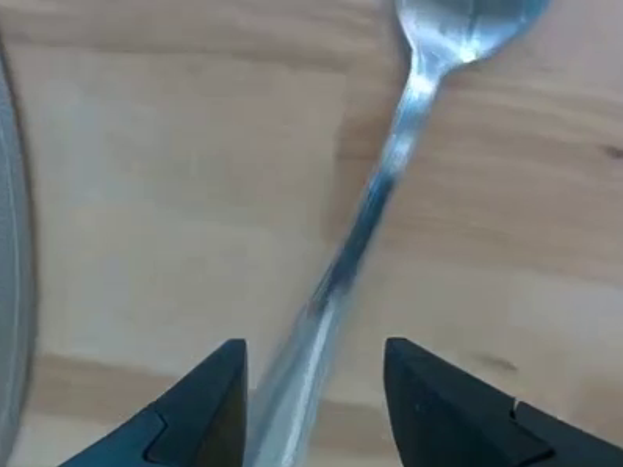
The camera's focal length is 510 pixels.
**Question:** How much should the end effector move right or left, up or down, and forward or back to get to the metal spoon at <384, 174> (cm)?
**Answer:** right by 1.6 centimetres; up by 3.5 centimetres; forward by 3.5 centimetres

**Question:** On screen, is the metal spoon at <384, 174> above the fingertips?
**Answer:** yes

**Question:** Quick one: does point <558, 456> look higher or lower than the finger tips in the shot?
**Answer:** lower

